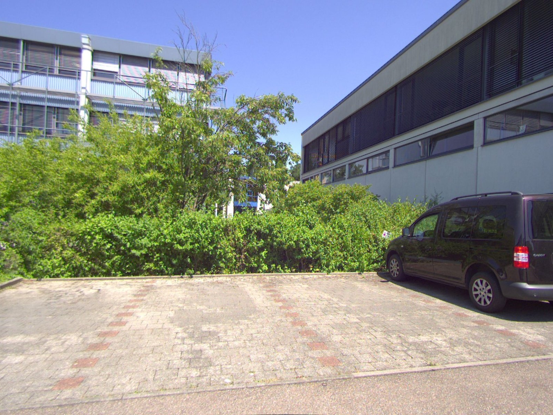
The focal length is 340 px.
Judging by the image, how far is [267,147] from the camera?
11934mm

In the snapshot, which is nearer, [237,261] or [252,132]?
[237,261]

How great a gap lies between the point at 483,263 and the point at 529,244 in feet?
2.73

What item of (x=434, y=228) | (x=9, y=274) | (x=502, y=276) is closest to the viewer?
(x=502, y=276)

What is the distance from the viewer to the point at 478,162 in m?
11.6

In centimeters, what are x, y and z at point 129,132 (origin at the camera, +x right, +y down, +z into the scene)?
(-381, -187, 896)

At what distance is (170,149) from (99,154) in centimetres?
178

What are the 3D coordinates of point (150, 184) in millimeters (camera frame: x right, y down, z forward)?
(-3524, -629, 9617)

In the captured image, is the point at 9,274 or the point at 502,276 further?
the point at 9,274

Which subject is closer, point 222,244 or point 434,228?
point 434,228

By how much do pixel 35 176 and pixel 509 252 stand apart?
35.9 feet

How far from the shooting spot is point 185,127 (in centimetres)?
821

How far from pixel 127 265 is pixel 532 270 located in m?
7.69

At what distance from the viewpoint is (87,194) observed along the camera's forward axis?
30.9ft

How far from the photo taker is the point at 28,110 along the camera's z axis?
2025cm

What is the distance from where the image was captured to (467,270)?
226 inches

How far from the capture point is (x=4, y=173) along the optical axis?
9.00 m

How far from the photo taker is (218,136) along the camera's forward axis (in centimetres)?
851

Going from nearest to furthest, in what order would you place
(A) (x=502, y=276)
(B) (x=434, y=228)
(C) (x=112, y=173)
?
(A) (x=502, y=276) < (B) (x=434, y=228) < (C) (x=112, y=173)

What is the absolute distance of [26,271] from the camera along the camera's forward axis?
288 inches

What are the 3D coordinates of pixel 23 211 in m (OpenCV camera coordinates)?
(-5.79, 0.09, 7.97)

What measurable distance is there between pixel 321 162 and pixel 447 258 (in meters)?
21.9

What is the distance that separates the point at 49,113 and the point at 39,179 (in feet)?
36.5
